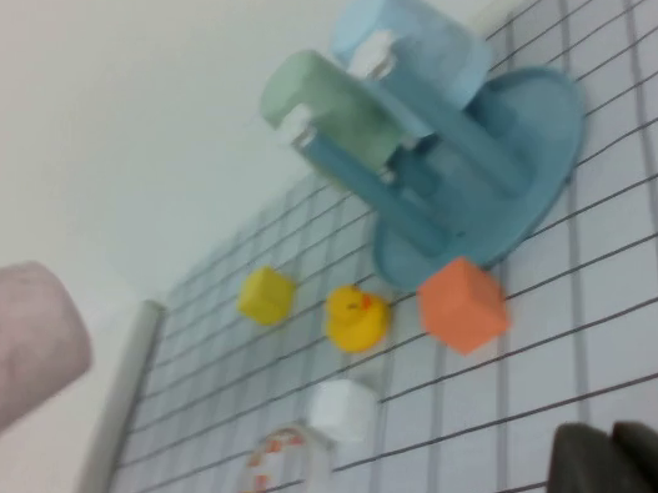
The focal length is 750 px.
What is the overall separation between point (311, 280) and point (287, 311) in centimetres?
3.1

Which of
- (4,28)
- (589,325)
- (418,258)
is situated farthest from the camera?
(4,28)

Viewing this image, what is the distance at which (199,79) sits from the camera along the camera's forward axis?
0.656 meters

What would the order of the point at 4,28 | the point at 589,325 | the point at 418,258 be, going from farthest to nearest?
the point at 4,28 > the point at 418,258 > the point at 589,325

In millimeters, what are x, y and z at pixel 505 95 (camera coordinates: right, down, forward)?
(114, -98, 502)

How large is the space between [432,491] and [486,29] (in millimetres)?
351

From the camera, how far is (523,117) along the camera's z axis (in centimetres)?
47.4

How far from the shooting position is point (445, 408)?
15.63 inches

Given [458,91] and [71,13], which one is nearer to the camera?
[458,91]

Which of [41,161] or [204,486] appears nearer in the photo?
[204,486]

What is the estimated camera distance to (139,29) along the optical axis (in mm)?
628

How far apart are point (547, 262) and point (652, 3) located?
0.555 feet

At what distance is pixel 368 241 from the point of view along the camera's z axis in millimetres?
551

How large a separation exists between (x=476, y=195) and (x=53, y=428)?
0.659m

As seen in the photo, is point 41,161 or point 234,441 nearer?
point 234,441

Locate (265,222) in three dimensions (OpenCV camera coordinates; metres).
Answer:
(-0.062, -0.023, 0.727)

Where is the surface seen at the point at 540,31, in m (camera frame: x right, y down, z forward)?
(0.140, -0.143, 0.517)

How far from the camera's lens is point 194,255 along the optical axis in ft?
2.717

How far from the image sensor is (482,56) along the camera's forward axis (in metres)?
0.435

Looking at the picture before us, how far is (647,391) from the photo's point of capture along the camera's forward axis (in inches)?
12.46

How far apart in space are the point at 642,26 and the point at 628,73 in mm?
32

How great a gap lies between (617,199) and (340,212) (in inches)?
10.42

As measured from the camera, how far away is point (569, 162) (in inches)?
16.46
